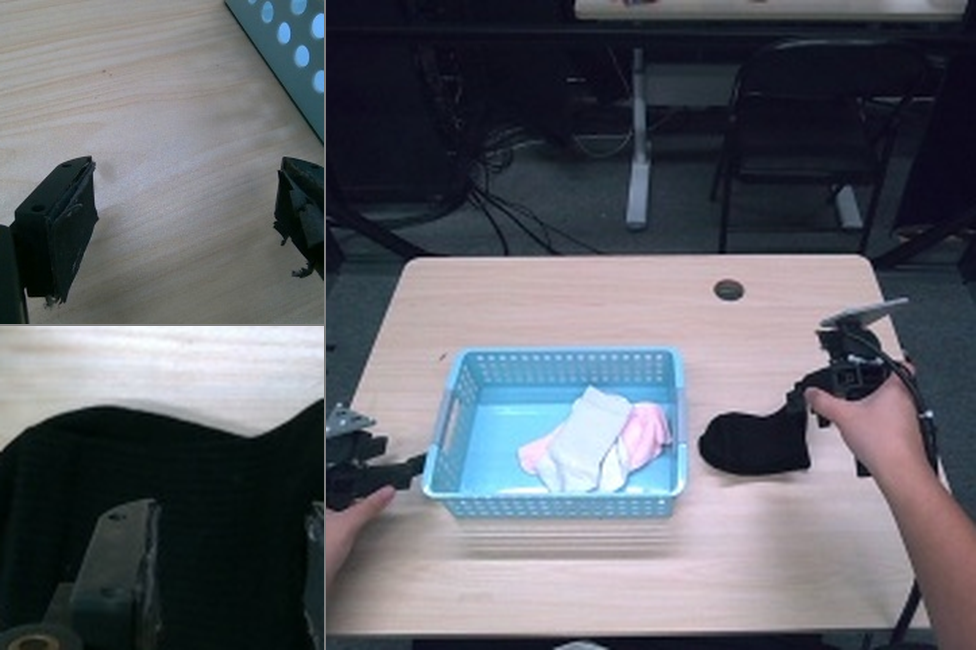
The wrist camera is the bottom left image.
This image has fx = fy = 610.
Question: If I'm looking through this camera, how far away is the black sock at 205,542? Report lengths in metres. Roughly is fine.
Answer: 0.20 m

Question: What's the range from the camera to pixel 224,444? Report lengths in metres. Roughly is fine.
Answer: 0.21 m

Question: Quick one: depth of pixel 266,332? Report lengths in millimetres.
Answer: 218 mm

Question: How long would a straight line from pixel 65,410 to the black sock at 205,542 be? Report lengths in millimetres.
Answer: 79 mm

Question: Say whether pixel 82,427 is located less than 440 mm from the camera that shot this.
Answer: Yes

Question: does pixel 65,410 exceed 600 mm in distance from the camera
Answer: No

